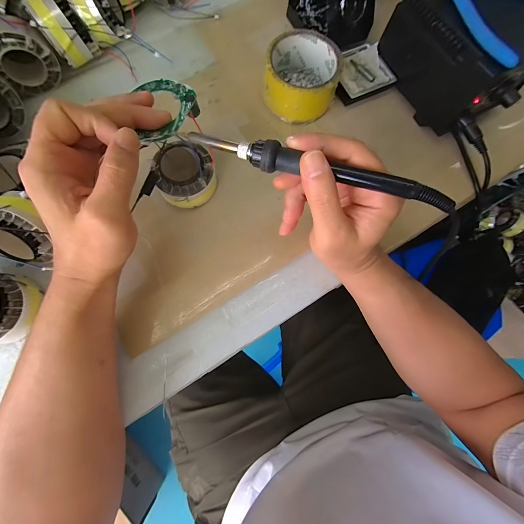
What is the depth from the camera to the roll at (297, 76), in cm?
32.0
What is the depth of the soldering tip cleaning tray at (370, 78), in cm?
34.2
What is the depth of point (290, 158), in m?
0.185
